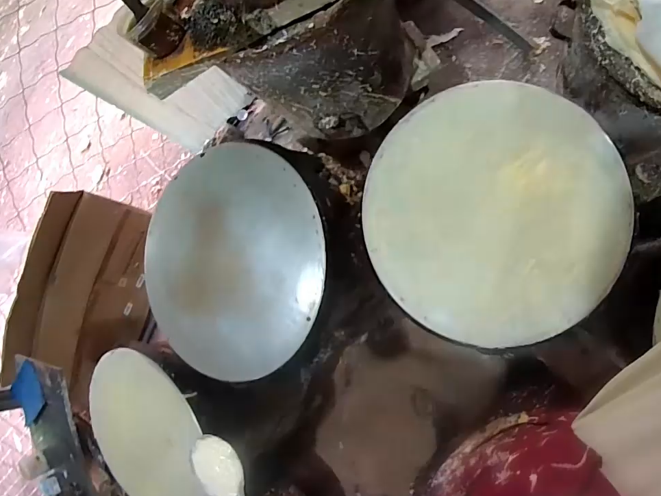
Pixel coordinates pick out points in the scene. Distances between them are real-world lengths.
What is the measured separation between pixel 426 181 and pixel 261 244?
26.7 centimetres

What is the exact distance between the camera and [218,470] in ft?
1.656

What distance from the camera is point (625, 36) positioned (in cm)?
43.2

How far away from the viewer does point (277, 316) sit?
2.116 feet

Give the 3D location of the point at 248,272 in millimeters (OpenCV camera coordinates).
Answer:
(-132, 36, 658)

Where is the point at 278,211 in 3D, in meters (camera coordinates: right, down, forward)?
(-0.083, -0.055, 0.647)

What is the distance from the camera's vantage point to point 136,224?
1439 millimetres

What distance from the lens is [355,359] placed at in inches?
55.53

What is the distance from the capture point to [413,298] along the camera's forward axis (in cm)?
58.2

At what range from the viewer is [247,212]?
0.658 meters

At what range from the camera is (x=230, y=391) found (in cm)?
100.8

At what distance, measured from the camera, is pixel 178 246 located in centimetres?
69.9

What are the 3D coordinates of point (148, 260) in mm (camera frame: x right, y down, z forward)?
(-349, 15, 743)
